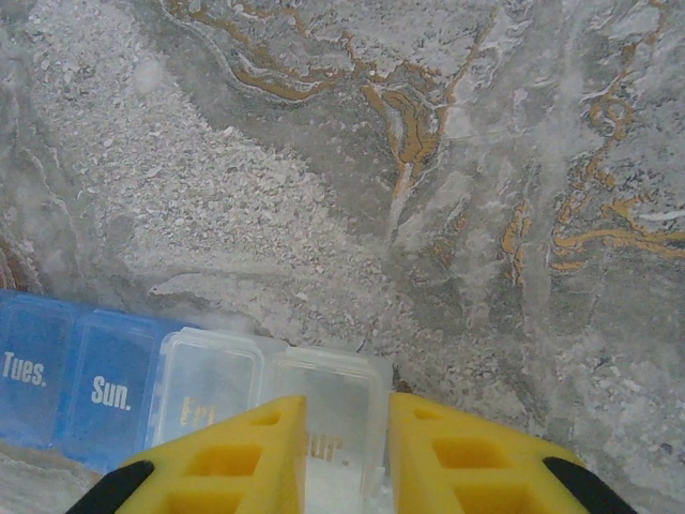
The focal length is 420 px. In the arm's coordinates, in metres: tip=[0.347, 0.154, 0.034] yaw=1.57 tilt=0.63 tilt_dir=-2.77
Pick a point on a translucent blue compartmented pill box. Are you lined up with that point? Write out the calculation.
Translucent blue compartmented pill box: at (101, 386)
Going straight down, the gripper lands at: (354, 410)
Offset right in the image: about -0.067 m
Offset up in the image: about 0.005 m
Image right, in the arm's axes = (cos(yaw), sin(yaw)) = (cos(1.57), sin(1.57)) = (0.001, 1.000)
Image up, in the arm's axes = (-sin(yaw), cos(yaw)) = (-1.000, 0.001)
Move = offset right * image right + offset up * image up = -0.067 * (0.001, 1.000) + 0.005 * (-1.000, 0.001) = (-0.005, -0.067) m
Target = tip + move = (0.347, 0.154) + (-0.005, -0.067) = (0.342, 0.087) m
Distance to move = sqrt((-0.005)^2 + (-0.067)^2) = 0.067 m
Lined up (within 0.02 m)? 0.067 >= 0.02, so no
